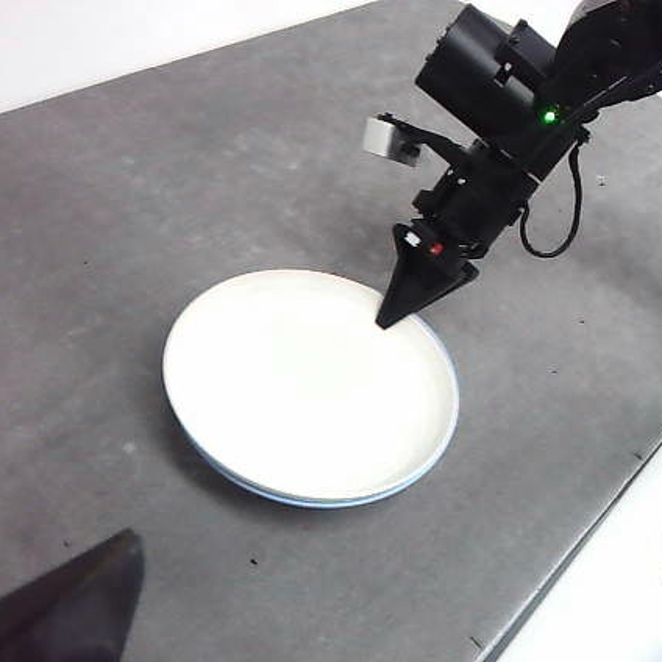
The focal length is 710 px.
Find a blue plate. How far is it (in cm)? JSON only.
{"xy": [264, 489], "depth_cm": 48.0}
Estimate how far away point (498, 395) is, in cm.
61.2
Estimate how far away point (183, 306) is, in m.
0.636
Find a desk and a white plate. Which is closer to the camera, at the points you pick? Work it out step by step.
Desk: at (55, 234), depth ≈ 68.3 cm
White plate: at (305, 383), depth ≈ 55.2 cm
Comparison: 55.2 < 68.3
Closer: white plate
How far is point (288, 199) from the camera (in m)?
0.769
